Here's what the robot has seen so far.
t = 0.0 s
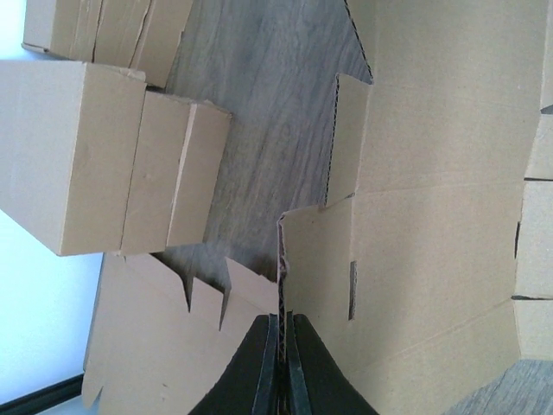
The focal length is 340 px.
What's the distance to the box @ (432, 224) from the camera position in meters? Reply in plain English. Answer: From the viewpoint of this photo, the box @ (432, 224) is 0.182 m away.
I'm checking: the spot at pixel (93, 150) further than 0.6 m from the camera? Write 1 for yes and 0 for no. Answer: 0
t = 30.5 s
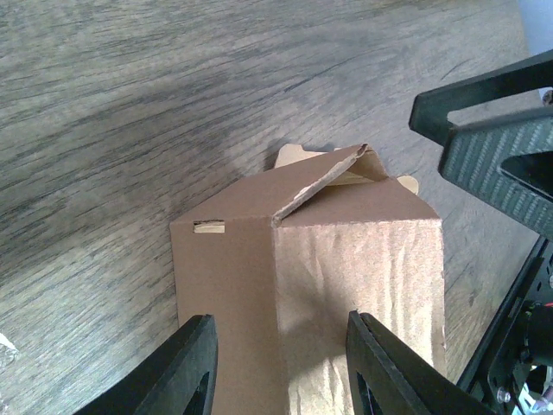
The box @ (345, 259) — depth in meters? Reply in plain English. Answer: Looking through the camera, the box @ (345, 259) is about 0.095 m away.
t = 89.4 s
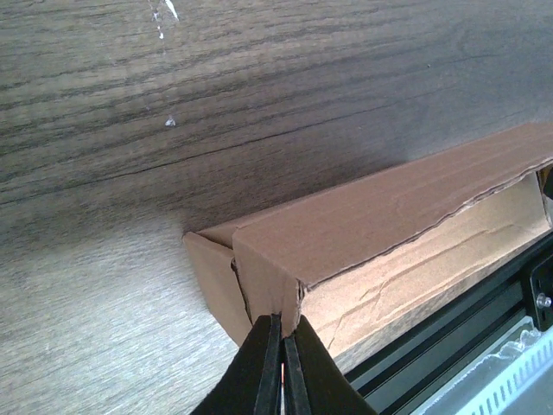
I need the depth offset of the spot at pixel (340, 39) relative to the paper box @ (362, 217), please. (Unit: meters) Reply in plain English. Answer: From the viewpoint, the spot at pixel (340, 39) is farther than the paper box @ (362, 217) by approximately 0.138 m.
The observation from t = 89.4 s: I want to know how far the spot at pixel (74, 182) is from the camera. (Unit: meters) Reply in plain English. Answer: The z-distance from the camera to the spot at pixel (74, 182) is 0.169 m.
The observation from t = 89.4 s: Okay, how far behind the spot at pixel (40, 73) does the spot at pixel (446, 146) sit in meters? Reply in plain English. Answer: The spot at pixel (446, 146) is more remote from the camera than the spot at pixel (40, 73) by 0.126 m.
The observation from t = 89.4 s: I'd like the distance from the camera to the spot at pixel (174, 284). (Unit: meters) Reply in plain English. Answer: Relative to the camera, the spot at pixel (174, 284) sits at a depth of 0.192 m.
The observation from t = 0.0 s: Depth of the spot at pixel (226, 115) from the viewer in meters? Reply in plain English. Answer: The z-distance from the camera to the spot at pixel (226, 115) is 0.434 m.
